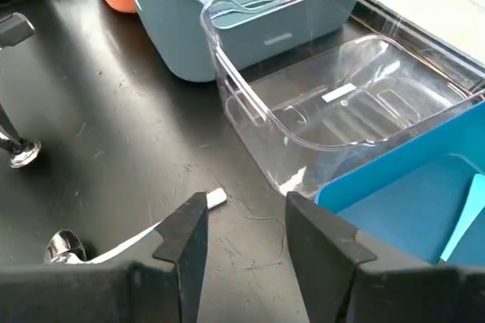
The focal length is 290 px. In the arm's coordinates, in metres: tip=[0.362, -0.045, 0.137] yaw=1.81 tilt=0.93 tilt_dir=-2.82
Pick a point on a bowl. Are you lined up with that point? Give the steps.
Bowl: pixel (24, 154)
Going straight down, the gripper lands at: (251, 282)
Gap right in the picture ~ -0.225 m
Gap up in the picture ~ 0.124 m
Picture right, in the arm's axes = (cos(yaw), sin(yaw)) = (cos(1.81), sin(1.81)) = (-0.237, 0.972)
Picture up, in the arm's axes = (-sin(yaw), cos(yaw)) = (-0.972, -0.237)
Move = gap right * picture right + gap up * picture up = -0.225 * (-0.237, 0.972) + 0.124 * (-0.972, -0.237) = (-0.067, -0.248) m
Goal = tip + move = (0.362, -0.045) + (-0.067, -0.248) = (0.295, -0.293) m
Distance to move = sqrt((-0.067)**2 + (-0.248)**2) = 0.257 m
Lined up (within 0.02 m)? 0.257 >= 0.02, so no
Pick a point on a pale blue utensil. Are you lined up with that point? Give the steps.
Pale blue utensil: pixel (471, 206)
Going straight down, the gripper lands at: (251, 282)
Gap right in the picture ~ 0.183 m
Gap up in the picture ~ 0.054 m
Picture right, in the arm's axes = (cos(yaw), sin(yaw)) = (cos(1.81), sin(1.81)) = (-0.237, 0.972)
Picture up, in the arm's axes = (-sin(yaw), cos(yaw)) = (-0.972, -0.237)
Move = gap right * picture right + gap up * picture up = 0.183 * (-0.237, 0.972) + 0.054 * (-0.972, -0.237) = (-0.096, 0.165) m
Goal = tip + move = (0.362, -0.045) + (-0.096, 0.165) = (0.266, 0.120) m
Distance to move = sqrt((-0.096)**2 + 0.165**2) = 0.191 m
Lined up (within 0.02 m)? 0.191 >= 0.02, so no
